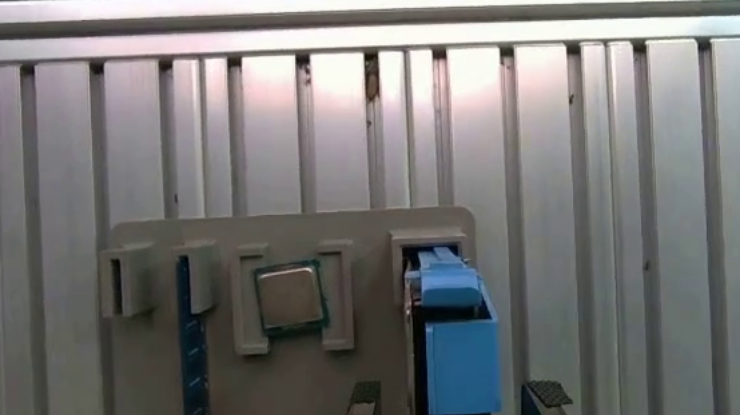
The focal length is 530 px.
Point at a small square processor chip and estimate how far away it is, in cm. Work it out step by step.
Position in the image: (290, 298)
Edges: (285, 264), (296, 330)
Size in pixels = sqrt((296 - 285)^2 + (330 - 264)^2) = 67 px
Physical size ≈ 3.6 cm
Depth = focal length * physical size / size in pixels = 530 * 3.6 / 67 = 28.5 cm
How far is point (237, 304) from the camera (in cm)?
28.8
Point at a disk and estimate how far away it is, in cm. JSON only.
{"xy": [460, 347], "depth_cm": 15.0}
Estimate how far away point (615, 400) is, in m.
0.31
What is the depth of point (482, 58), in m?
0.31
